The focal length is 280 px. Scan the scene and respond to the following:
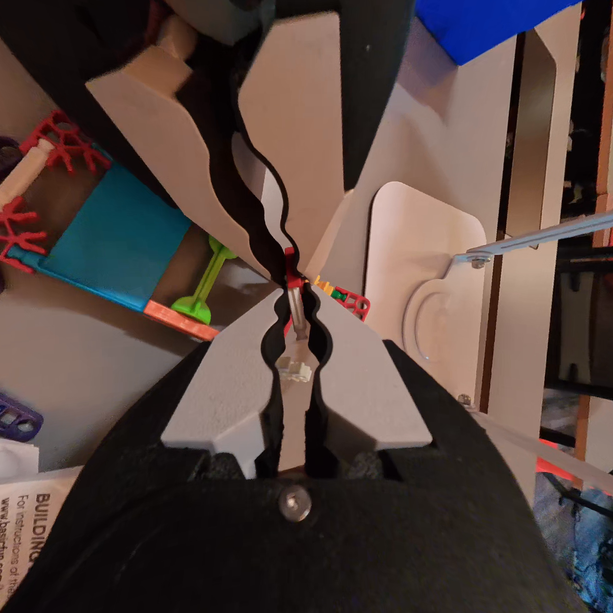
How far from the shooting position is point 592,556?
350.6 centimetres

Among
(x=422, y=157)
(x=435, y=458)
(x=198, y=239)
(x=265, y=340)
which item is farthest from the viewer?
(x=422, y=157)

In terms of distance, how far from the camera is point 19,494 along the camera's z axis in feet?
0.300

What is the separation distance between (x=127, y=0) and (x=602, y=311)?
53.84 inches

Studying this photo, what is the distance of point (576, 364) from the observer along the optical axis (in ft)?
3.362

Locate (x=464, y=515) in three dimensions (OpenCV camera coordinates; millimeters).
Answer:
(29, 39, 51)

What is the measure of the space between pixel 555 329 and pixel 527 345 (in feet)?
3.134

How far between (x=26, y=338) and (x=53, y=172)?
71 millimetres

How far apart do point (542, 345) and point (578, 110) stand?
5.541ft

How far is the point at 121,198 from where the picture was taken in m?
0.117

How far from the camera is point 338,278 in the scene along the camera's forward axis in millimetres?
200

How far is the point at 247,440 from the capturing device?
0.219ft

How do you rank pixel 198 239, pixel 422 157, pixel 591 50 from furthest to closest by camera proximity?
pixel 591 50 > pixel 422 157 > pixel 198 239

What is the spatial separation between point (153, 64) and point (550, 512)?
170.23 inches

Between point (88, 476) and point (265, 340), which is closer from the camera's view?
point (88, 476)

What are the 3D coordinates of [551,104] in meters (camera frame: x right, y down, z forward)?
(0.327, -0.270, 0.387)

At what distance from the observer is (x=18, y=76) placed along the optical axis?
0.108 metres

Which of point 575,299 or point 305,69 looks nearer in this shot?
point 305,69

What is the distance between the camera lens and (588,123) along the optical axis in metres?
1.319

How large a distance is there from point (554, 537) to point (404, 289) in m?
4.422

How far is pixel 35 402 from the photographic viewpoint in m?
0.112

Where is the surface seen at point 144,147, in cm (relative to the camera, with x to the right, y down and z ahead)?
(-4.8, -4.6, 8.1)
